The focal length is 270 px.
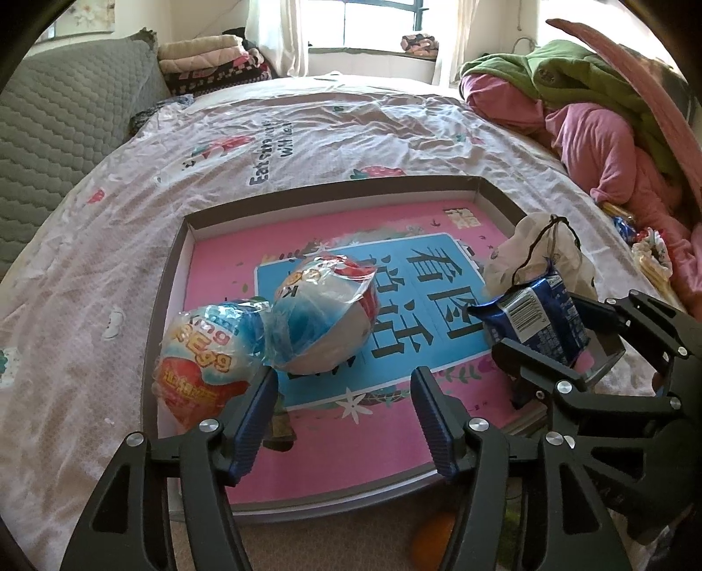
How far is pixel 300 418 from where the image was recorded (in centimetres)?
13.3

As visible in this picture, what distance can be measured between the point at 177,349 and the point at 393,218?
0.204m

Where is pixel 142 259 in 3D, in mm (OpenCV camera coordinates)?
(-192, -39, 200)

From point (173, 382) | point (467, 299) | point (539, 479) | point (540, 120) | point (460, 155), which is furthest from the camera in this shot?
point (540, 120)

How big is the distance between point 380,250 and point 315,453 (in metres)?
0.153

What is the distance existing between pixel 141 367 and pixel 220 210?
14.5 cm

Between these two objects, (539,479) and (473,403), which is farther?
(473,403)

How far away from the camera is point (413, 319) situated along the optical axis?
170 mm

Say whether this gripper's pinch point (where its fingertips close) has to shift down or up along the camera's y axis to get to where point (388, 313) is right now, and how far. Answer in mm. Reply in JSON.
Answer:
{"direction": "up", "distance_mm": 27}

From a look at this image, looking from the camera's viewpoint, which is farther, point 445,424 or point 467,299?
point 467,299

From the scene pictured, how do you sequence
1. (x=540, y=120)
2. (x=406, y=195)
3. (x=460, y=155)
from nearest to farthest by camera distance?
(x=406, y=195), (x=460, y=155), (x=540, y=120)

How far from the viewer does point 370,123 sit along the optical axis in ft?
1.399

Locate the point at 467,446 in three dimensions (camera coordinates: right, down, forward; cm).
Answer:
(3.7, 4.4, 6.8)

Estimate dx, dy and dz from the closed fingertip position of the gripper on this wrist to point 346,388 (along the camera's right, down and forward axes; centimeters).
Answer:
(0.0, 1.3, 1.3)

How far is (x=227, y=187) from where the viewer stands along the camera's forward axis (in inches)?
10.97

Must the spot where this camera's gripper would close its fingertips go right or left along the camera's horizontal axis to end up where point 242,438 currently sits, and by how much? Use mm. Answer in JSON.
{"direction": "left", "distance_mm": 32}

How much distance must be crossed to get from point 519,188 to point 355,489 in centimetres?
40.4

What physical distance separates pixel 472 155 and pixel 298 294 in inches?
15.78

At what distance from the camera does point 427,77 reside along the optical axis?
2.012 meters

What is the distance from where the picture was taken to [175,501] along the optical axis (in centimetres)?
8.7

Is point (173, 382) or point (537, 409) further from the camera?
point (537, 409)

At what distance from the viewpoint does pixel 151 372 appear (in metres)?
0.119

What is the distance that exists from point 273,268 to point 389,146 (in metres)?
0.286

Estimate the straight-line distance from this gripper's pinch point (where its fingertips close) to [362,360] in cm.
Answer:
2.4

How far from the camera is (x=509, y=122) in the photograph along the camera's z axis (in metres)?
0.563

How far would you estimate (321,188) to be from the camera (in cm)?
22.5

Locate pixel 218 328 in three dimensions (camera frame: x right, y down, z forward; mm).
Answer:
(-59, 13, 114)
